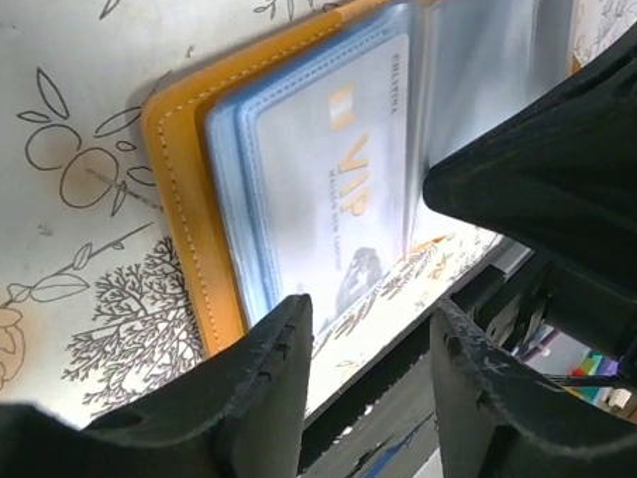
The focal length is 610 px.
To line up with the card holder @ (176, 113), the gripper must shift left.
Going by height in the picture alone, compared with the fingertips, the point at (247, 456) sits lower.
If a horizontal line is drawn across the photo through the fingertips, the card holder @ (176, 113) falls above it.
